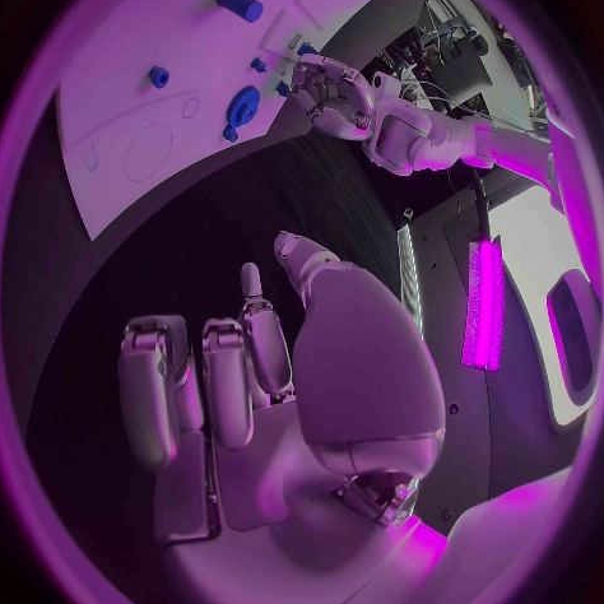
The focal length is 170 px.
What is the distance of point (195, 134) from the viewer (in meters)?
0.16

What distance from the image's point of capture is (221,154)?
26.5 cm

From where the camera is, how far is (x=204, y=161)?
23.5 centimetres

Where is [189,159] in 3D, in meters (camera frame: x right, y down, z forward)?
(-0.166, -0.169, 0.187)

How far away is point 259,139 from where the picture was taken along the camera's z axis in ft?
1.14

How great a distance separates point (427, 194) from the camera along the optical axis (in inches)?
87.33

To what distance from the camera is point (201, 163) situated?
23.4 centimetres

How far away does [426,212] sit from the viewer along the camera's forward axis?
235.5 cm

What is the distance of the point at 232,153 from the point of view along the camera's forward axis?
0.30 meters

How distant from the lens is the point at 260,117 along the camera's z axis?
0.852ft
